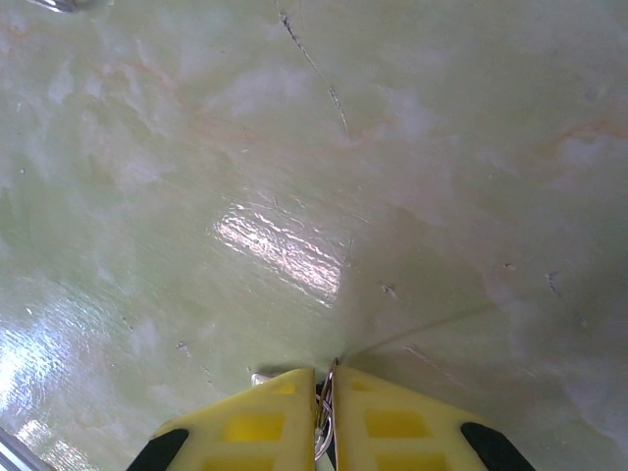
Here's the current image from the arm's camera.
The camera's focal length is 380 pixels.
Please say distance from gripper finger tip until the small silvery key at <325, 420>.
The straight-line distance between the gripper tips and the small silvery key at <325, 420> is 0.8 centimetres.
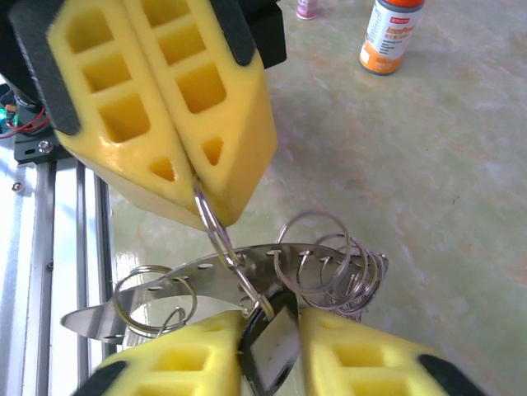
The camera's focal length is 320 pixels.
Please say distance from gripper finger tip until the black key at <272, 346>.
The straight-line distance between the gripper tips and the black key at <272, 346> is 0.8 centimetres.
